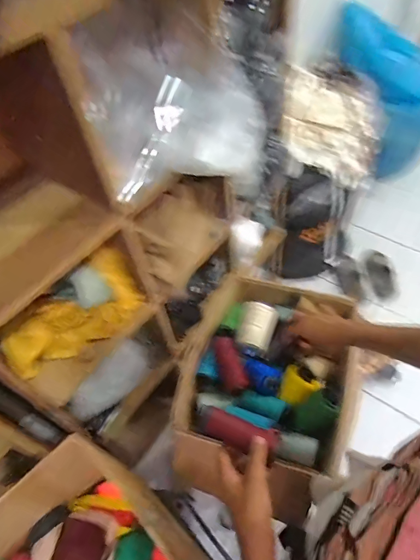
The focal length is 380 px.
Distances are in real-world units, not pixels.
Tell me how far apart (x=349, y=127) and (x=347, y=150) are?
80 mm

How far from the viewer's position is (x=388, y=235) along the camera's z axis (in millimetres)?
2283

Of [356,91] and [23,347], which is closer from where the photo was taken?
[23,347]

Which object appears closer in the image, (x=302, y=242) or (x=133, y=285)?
(x=133, y=285)

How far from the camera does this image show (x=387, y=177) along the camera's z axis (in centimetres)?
206.7

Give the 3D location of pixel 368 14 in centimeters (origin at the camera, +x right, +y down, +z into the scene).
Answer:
(70.7, -118.0, 172.9)

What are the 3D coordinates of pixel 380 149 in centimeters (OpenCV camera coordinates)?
(77.4, -59.0, 172.4)

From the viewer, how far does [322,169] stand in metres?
1.45

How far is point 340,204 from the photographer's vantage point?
5.371 ft

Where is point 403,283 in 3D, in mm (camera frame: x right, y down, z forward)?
(1028, 17, 1989)

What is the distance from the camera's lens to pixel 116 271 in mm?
886

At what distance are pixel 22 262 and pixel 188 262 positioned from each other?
1.354 feet

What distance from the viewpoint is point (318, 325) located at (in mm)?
666

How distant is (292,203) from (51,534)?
125.2 centimetres

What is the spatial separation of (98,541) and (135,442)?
0.71 m

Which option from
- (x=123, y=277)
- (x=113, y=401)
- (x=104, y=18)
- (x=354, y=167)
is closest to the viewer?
(x=104, y=18)

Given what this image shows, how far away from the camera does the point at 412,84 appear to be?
200.8 centimetres

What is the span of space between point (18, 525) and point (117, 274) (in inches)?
19.98

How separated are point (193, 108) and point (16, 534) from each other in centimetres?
86.1

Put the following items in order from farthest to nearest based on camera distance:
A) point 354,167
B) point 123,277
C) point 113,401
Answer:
point 354,167
point 113,401
point 123,277

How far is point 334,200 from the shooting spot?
1592 millimetres

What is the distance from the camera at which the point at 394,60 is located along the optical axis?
6.066 ft

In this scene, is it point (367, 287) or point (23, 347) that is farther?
point (367, 287)
